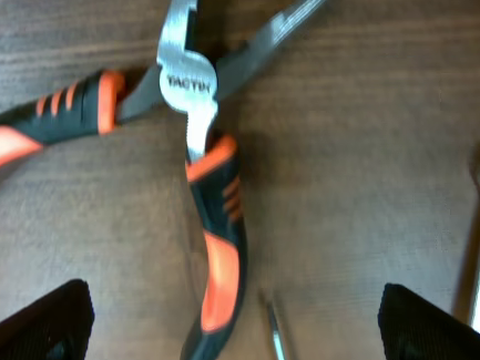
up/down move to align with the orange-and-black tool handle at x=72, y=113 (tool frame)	up 4.4 centimeters
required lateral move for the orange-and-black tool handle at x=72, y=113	left
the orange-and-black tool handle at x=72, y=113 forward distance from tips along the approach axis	2.4 centimeters
